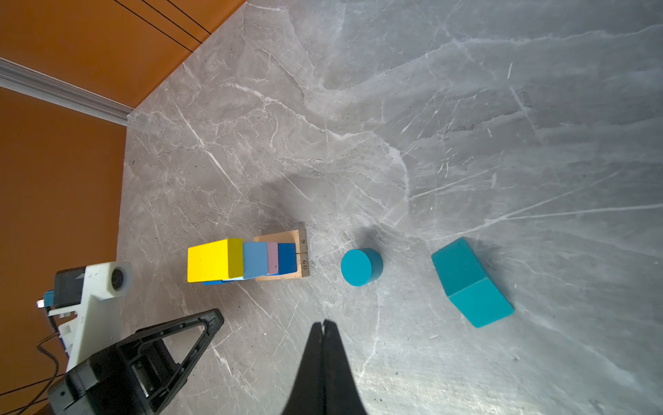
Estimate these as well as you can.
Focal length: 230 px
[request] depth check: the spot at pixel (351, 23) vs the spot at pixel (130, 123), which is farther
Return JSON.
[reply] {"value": "spot at pixel (130, 123)"}
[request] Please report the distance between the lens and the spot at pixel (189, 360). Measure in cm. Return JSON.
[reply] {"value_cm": 21.5}
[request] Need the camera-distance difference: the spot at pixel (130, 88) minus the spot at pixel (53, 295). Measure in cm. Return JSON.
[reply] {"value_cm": 41.2}
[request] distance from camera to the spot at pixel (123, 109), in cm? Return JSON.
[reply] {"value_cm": 68.4}
